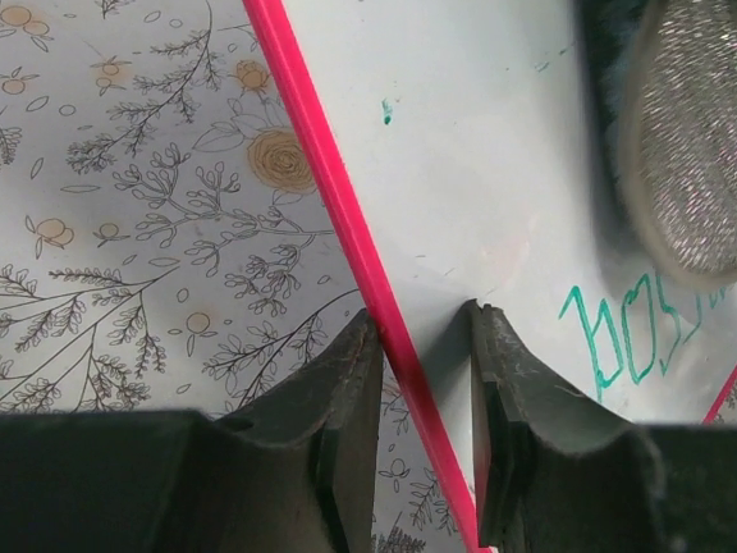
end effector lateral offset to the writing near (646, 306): 8 centimeters to the right.
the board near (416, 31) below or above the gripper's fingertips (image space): Above.
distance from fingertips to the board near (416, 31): 7 centimeters.
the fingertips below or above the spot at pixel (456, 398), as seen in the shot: Above.
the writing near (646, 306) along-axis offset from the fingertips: 4 centimeters.
